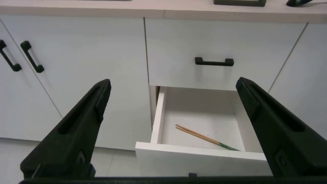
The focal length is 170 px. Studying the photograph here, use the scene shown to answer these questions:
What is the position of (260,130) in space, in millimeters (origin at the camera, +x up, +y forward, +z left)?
(-22, 101, -59)

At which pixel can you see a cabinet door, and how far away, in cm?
[77, 67], 52.7 cm

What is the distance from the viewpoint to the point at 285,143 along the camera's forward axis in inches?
3.08

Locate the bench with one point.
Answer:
[101,7]

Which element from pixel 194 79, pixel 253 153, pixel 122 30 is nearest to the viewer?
pixel 253 153

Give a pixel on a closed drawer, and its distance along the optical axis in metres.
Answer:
(173, 46), 0.448 metres

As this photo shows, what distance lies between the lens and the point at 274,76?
0.483 meters

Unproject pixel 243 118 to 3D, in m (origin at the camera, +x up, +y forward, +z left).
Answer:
(-0.085, 0.607, -0.292)

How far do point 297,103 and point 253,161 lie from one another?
0.314m

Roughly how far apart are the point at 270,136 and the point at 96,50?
0.486 m

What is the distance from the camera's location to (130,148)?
2.671ft

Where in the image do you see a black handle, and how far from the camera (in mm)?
(214, 62), 447 mm

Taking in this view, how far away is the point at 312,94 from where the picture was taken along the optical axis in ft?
1.698

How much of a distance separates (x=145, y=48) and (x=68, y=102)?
1.297 ft

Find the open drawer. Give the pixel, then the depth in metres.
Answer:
(199, 151), 0.387 metres

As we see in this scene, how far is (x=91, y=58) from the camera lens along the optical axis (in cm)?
50.1

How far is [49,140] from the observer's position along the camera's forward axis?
0.074m

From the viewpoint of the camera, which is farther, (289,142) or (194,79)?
(194,79)

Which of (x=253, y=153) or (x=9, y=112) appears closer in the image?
(x=253, y=153)

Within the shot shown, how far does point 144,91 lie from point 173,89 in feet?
0.798

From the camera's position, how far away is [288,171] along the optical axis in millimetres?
77

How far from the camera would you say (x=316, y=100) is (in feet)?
1.747
